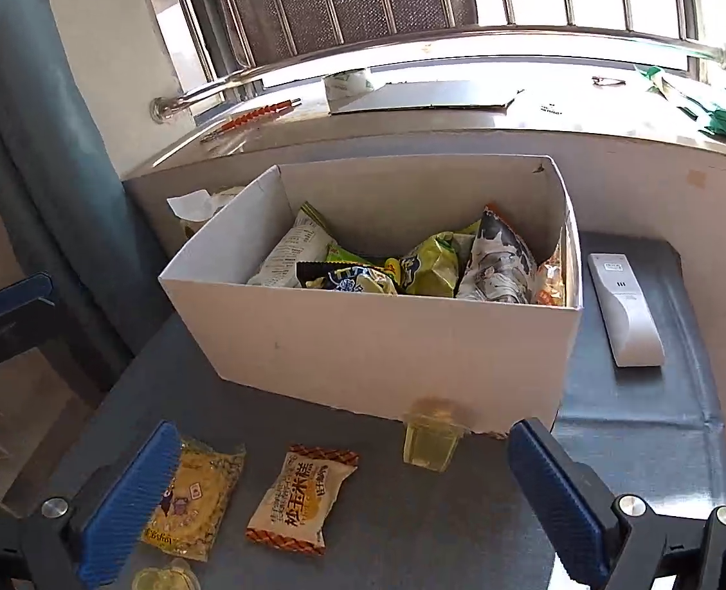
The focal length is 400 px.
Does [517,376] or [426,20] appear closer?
[517,376]

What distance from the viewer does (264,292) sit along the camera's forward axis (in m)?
0.233

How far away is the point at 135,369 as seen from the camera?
0.382 metres

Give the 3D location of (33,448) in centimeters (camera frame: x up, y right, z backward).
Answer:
(-40.1, -86.7, -71.8)

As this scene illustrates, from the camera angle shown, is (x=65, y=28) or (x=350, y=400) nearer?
(x=350, y=400)

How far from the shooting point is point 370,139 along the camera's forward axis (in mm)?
446

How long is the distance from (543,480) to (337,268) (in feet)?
0.775

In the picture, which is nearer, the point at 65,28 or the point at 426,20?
the point at 65,28

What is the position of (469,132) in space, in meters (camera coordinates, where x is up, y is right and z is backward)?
(0.180, 0.120, -0.404)

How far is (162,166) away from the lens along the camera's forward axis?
0.616 meters

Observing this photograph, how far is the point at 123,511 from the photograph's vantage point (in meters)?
0.068

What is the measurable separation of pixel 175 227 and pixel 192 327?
0.452 meters

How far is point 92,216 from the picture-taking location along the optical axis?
1.840 ft

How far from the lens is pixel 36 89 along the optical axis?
0.406 metres

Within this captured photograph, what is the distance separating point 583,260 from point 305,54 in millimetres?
787

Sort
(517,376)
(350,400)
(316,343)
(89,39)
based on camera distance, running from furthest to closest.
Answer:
1. (89,39)
2. (350,400)
3. (316,343)
4. (517,376)

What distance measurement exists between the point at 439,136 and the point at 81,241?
61.2cm

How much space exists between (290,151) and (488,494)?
45.1 centimetres

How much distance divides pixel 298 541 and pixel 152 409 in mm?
210

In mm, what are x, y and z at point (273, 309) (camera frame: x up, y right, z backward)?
(-9, -55, -241)

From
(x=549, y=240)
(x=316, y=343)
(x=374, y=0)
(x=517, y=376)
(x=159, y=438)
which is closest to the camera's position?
(x=159, y=438)

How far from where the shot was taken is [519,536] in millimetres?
192

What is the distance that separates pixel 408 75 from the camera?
2.502ft
